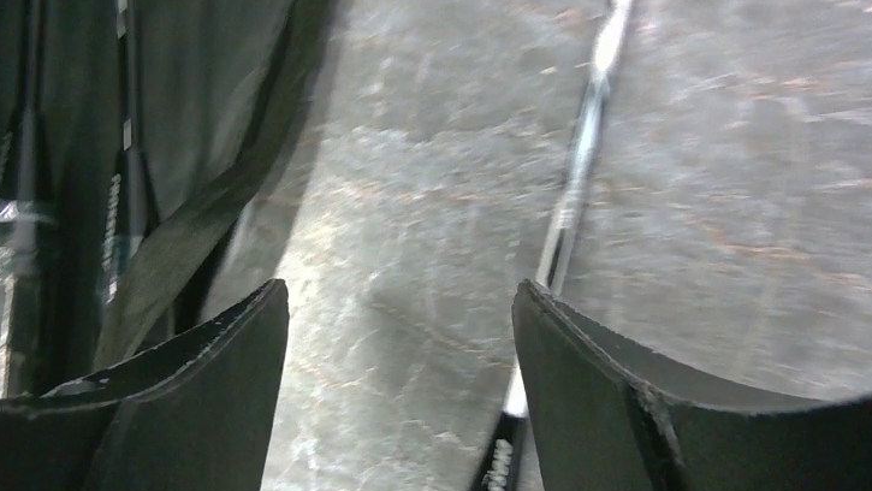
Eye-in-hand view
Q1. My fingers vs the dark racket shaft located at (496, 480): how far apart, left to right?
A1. right 0.033 m

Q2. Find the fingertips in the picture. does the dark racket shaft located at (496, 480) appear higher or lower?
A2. lower

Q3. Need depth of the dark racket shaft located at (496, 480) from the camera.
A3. 0.182 m

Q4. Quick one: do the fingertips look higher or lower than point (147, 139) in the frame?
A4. lower

